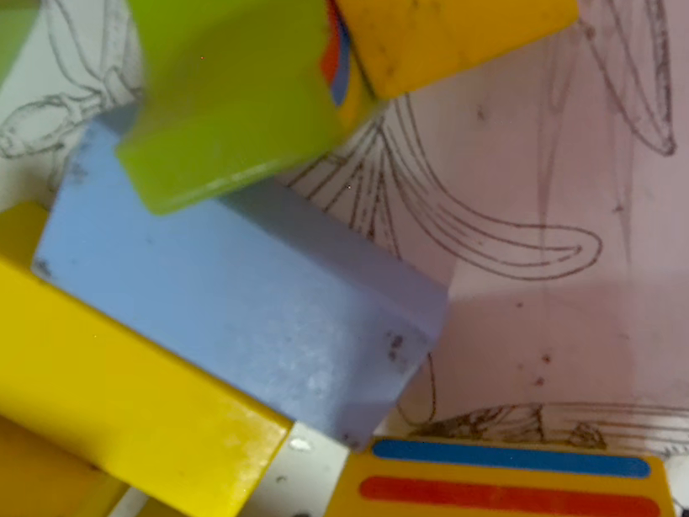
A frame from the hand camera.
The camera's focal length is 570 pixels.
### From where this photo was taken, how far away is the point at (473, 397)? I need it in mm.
About 113 mm

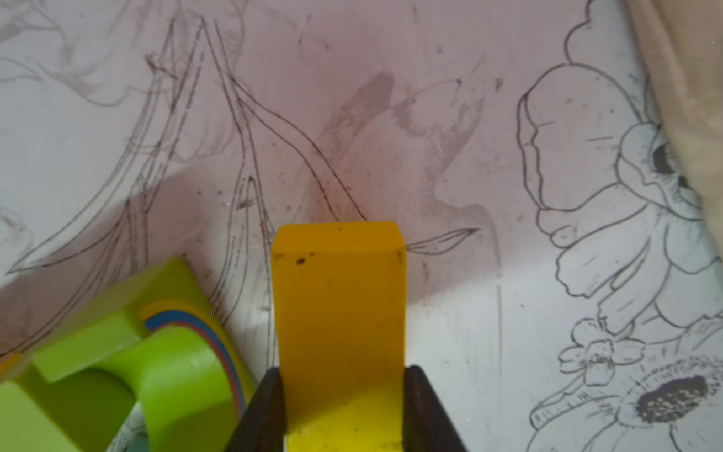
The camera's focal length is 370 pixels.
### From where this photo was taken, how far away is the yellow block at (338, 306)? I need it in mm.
About 89 mm

